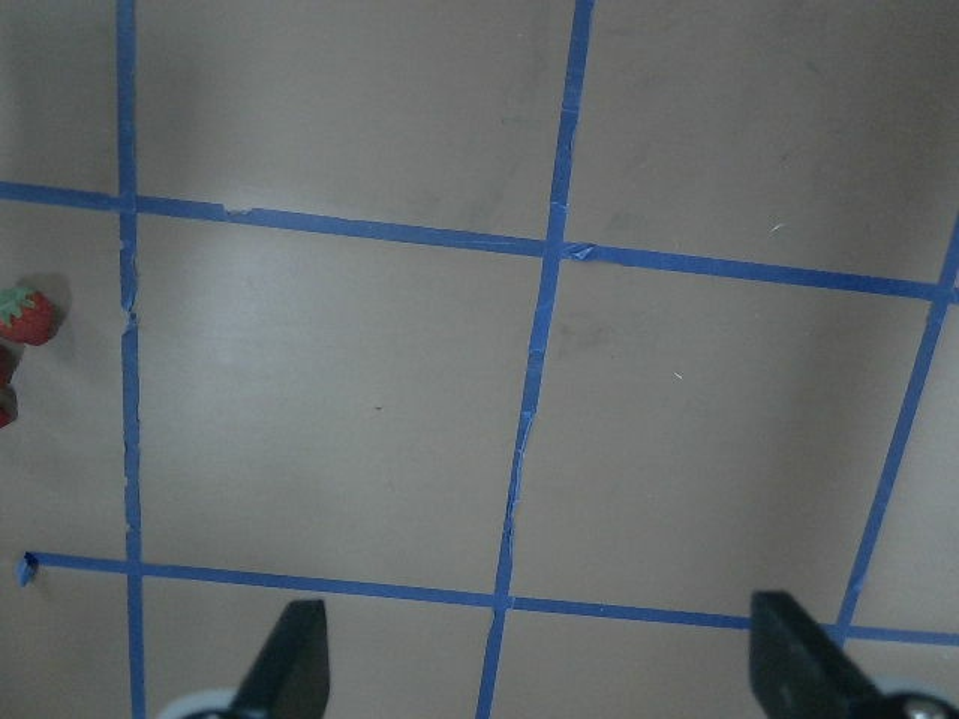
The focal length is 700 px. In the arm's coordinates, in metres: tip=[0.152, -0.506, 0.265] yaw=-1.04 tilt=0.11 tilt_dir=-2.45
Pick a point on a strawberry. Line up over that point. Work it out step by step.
Strawberry: at (24, 307)
Spot straight below the gripper: (497, 364)
Error right in the picture ~ -0.260 m
Error up in the picture ~ 0.046 m
Picture right, in the arm's axes = (cos(yaw), sin(yaw)) = (cos(-1.04), sin(-1.04)) = (0.506, -0.862)
Picture up, in the arm's axes = (-sin(yaw), cos(yaw)) = (0.862, 0.506)
Move = error right * picture right + error up * picture up = -0.260 * (0.506, -0.862) + 0.046 * (0.862, 0.506) = (-0.092, 0.247) m
Goal = tip + move = (0.152, -0.506) + (-0.092, 0.247) = (0.060, -0.259) m
Distance to move = sqrt((-0.092)**2 + 0.247**2) = 0.264 m
Lined up before moving (within 0.02 m)? 0.264 >= 0.02, so no
